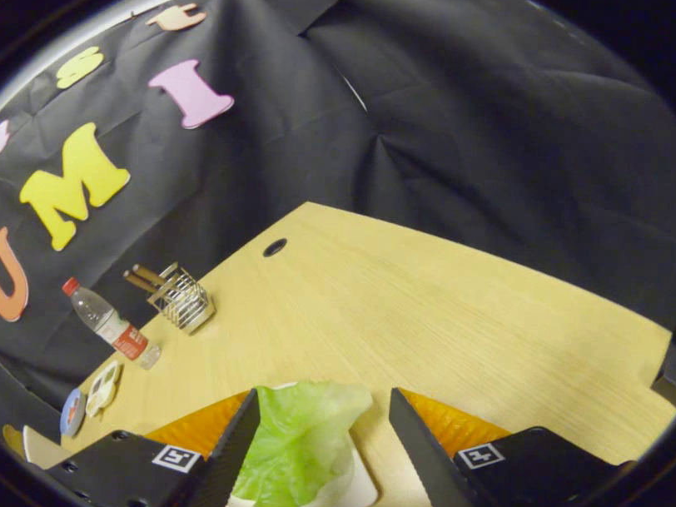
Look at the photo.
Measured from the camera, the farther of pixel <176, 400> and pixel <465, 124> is pixel <465, 124>.
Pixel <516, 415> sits 11.4 cm from the camera.
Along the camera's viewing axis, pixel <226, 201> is 73.2 cm out.
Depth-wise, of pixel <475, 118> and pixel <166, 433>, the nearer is pixel <166, 433>.
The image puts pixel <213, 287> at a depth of 53.4 cm.
